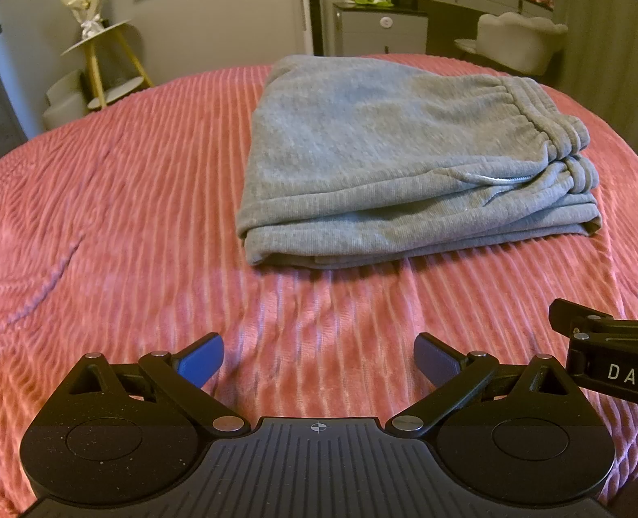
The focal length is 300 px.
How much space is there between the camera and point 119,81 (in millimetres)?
1519

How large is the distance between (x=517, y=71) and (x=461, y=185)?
1.503 m

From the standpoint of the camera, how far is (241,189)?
0.901 feet

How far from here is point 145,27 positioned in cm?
128.2

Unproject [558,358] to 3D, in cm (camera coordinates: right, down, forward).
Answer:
(17.8, 7.4, 16.2)

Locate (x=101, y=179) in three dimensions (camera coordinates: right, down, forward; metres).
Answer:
(-0.289, -0.106, 0.315)

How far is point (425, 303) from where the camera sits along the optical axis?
0.664ft

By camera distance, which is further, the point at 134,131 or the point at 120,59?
the point at 120,59

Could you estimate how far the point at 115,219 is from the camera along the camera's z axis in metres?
0.266

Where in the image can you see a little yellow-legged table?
(97, 42)

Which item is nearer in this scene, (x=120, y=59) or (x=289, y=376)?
(x=289, y=376)

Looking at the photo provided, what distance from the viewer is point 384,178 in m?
0.201

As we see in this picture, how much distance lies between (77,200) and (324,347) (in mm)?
363

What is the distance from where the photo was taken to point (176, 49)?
1.457 m

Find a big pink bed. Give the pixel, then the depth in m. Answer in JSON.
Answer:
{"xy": [133, 205], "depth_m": 0.276}

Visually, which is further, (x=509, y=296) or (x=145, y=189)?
(x=145, y=189)

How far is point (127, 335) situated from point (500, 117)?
392mm

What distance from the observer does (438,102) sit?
0.891ft

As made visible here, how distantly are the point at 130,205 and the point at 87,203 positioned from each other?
8.5cm
